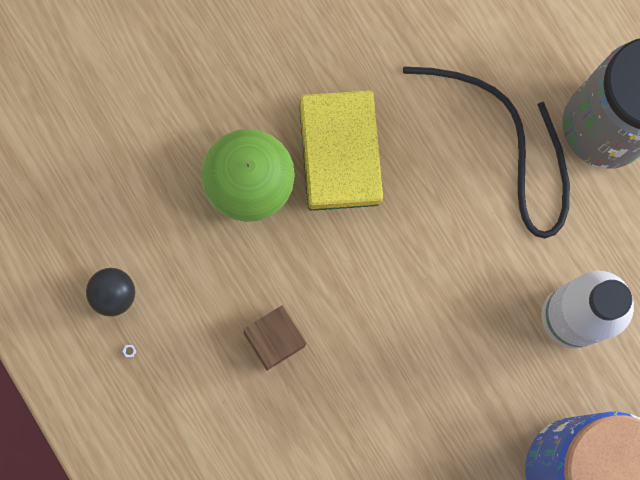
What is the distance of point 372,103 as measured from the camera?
111.0cm

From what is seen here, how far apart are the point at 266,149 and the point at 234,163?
0.094 feet

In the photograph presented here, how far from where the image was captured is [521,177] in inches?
44.44

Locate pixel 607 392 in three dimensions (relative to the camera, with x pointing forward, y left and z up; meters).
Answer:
(1.109, -0.241, -0.128)

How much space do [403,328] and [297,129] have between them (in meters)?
0.19

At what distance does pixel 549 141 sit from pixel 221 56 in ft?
0.96

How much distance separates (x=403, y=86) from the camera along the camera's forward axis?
44.97 inches

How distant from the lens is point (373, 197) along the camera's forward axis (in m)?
1.10

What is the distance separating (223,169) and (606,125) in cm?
30.5

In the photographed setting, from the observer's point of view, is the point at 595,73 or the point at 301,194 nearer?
the point at 595,73

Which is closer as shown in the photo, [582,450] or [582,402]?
[582,450]

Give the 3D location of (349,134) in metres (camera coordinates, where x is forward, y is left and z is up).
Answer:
(1.104, -0.025, 0.088)

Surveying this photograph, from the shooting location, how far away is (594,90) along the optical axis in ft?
3.40

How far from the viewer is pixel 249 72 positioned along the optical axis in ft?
3.73

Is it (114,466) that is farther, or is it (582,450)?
(114,466)

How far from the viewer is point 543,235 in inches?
44.17

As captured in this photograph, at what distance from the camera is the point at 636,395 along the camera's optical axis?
1.11 meters
